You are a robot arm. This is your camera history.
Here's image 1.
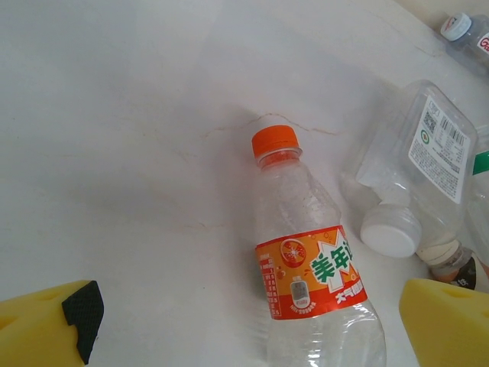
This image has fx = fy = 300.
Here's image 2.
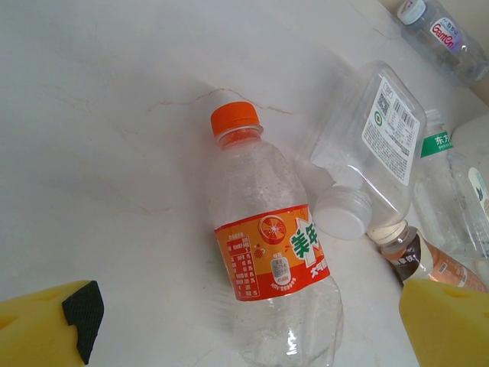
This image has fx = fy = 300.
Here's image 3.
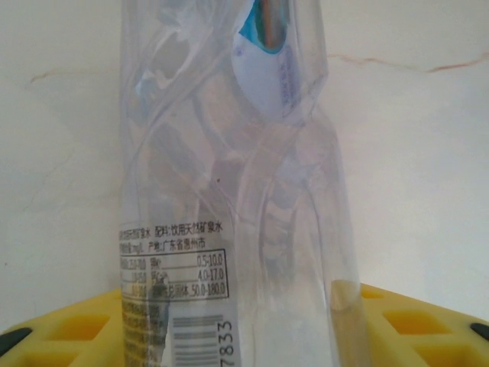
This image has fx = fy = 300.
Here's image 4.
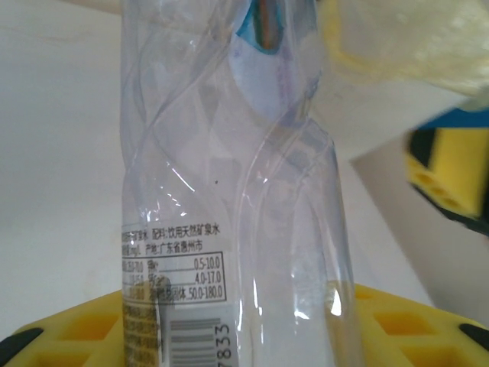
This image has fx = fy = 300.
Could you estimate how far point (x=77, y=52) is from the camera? Roughly 34.7 cm.
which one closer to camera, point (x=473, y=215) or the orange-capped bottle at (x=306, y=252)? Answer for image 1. The orange-capped bottle at (x=306, y=252) is closer.
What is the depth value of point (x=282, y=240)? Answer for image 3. Estimated at 11.3 cm.
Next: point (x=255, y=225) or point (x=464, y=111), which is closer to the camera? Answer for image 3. point (x=255, y=225)
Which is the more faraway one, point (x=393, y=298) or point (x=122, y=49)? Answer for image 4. It would be point (x=122, y=49).
